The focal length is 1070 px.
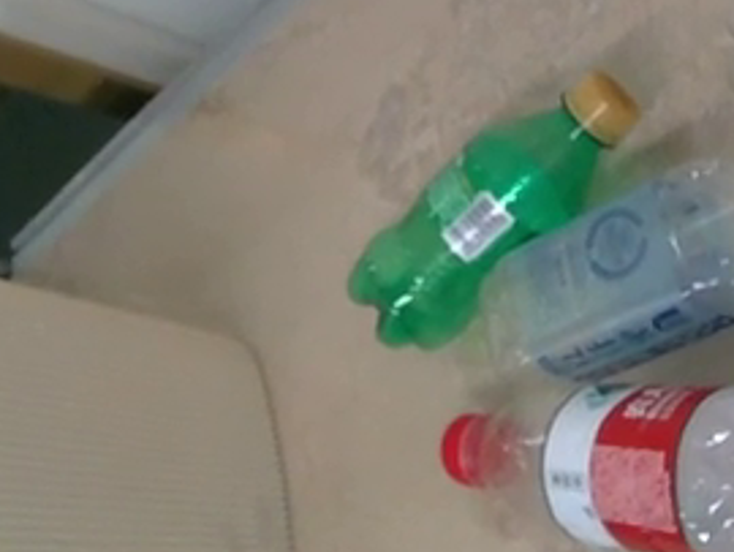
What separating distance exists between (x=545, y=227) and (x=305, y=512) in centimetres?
23.7

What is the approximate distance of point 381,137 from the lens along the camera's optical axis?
0.614 meters

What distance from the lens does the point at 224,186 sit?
2.403 ft

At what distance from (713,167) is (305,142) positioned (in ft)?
1.069

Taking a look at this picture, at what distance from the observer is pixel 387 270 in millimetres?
505

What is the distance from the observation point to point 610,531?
15.07 inches

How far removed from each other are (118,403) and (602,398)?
255mm

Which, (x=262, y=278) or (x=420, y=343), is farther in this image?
(x=262, y=278)

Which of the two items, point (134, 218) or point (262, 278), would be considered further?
point (134, 218)

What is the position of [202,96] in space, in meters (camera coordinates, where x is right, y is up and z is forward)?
(-0.118, 0.131, 0.777)

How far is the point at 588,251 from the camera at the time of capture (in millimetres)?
416

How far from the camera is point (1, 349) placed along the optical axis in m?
0.505

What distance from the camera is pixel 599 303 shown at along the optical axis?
410 millimetres

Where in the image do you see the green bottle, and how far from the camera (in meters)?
(474, 218), 0.463 meters

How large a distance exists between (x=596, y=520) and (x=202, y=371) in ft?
0.952

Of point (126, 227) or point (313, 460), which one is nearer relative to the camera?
point (313, 460)

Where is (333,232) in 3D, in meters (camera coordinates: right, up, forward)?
(-0.019, 0.026, 0.631)

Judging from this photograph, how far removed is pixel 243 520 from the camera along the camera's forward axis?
58.0 cm
